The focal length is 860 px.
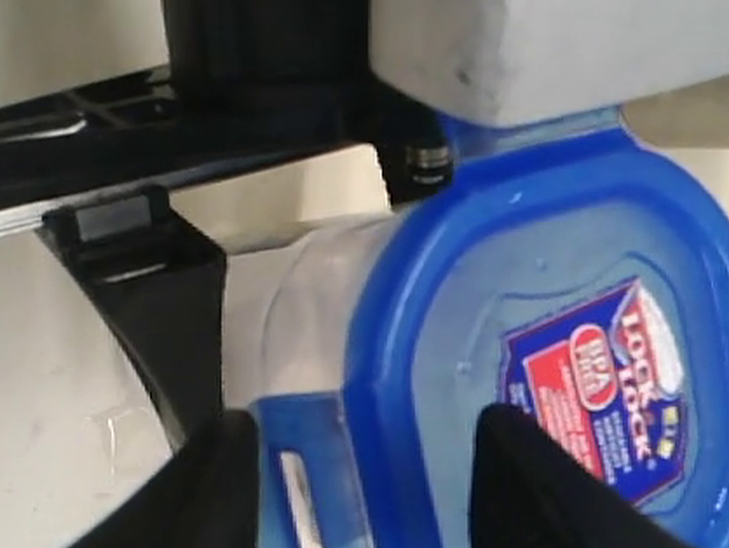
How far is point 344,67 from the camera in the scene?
0.465 feet

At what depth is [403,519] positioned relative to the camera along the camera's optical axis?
131 mm

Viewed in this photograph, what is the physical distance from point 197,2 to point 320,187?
176 millimetres

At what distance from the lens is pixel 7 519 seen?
25.9 centimetres

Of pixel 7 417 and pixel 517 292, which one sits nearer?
pixel 517 292

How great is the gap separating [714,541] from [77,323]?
7.46 inches

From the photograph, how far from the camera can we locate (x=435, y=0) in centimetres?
9.8

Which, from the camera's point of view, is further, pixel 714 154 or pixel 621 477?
pixel 714 154

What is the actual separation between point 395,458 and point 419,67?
0.059 meters

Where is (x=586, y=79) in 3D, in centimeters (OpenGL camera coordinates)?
(2.7, 2.4, -10.6)

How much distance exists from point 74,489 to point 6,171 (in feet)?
0.519

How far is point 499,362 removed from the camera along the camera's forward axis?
0.460ft

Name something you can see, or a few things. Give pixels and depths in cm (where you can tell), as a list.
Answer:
- red-and-white sticker [602, 393]: 15.1 cm
- small bright blue plastic lid [550, 412]

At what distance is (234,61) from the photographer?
0.141m

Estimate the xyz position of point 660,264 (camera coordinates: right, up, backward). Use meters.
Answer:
(0.053, 0.002, -0.157)

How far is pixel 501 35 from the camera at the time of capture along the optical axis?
0.096 meters

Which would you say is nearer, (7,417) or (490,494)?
(490,494)

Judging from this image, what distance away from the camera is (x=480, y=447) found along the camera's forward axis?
0.111m
